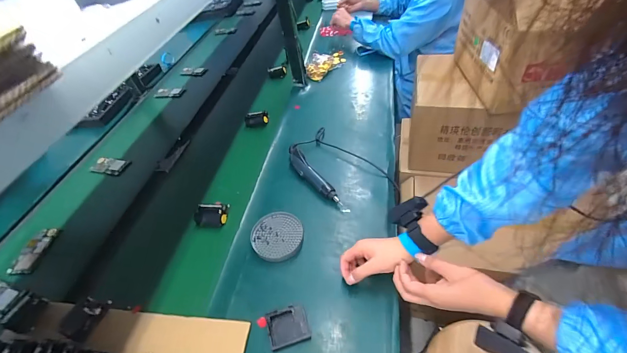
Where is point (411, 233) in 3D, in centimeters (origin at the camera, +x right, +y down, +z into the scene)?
(17.1, 10.0, 51.5)

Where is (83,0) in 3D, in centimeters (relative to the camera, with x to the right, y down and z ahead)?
(-36.2, -27.7, 46.5)

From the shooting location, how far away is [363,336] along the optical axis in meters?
0.520

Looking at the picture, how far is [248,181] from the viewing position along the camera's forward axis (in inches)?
33.23

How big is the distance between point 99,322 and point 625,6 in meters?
1.170

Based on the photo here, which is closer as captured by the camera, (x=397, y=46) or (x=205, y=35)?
(x=397, y=46)

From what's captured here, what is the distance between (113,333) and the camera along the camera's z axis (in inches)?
22.07

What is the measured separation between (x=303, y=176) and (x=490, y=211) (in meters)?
0.436

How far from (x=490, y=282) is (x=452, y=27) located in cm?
102.1

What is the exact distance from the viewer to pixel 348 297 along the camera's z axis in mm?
565

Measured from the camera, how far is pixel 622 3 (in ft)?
1.823

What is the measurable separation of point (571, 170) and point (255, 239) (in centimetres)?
55.8

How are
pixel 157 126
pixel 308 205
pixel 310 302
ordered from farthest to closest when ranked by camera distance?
1. pixel 157 126
2. pixel 308 205
3. pixel 310 302

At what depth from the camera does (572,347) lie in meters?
0.344

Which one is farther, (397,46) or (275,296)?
(397,46)

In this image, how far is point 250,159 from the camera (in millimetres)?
887

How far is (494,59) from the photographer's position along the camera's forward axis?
0.720 m

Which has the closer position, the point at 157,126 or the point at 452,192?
the point at 452,192

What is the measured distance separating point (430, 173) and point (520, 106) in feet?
1.112

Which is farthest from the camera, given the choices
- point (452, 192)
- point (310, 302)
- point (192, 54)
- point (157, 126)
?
point (192, 54)

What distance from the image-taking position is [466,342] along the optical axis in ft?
2.348

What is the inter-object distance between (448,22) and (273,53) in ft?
2.363

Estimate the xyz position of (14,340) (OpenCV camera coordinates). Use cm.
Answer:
(-56.5, 30.9, 55.7)
